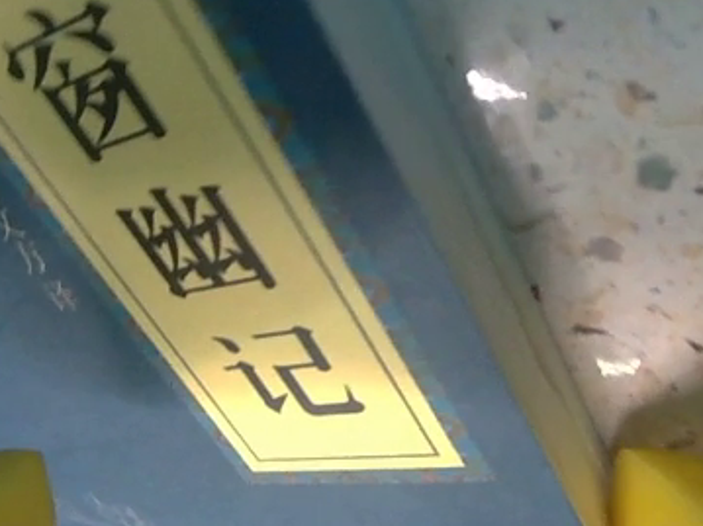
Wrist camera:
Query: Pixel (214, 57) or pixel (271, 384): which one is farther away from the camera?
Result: pixel (271, 384)
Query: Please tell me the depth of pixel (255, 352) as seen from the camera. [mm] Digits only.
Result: 86
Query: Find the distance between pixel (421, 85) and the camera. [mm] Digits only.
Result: 69
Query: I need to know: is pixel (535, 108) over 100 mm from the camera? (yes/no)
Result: No
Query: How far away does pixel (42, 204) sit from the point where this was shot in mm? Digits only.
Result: 80
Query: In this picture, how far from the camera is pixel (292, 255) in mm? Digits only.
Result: 74
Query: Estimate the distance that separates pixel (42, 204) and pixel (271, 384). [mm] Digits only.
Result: 32
